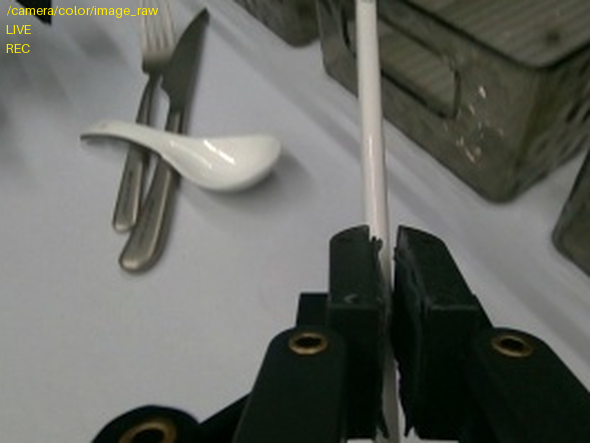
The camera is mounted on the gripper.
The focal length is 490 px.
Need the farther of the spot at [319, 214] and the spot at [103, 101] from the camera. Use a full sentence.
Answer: Given the spot at [319, 214] and the spot at [103, 101], the farther one from the lens is the spot at [103, 101].
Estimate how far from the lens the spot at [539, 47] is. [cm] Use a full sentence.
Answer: The distance between the lens and the spot at [539, 47] is 29.1cm.
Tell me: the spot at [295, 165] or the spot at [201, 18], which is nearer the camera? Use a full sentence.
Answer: Looking at the spot at [295, 165] and the spot at [201, 18], the camera sits closer to the spot at [295, 165].
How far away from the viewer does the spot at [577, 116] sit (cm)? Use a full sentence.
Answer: The depth of the spot at [577, 116] is 20.3cm.
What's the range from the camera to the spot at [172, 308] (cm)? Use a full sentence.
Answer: In camera coordinates, the spot at [172, 308] has a depth of 21.8cm.
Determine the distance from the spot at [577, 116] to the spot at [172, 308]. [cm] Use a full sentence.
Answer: The real-world distance between the spot at [577, 116] and the spot at [172, 308] is approximately 19.7cm.
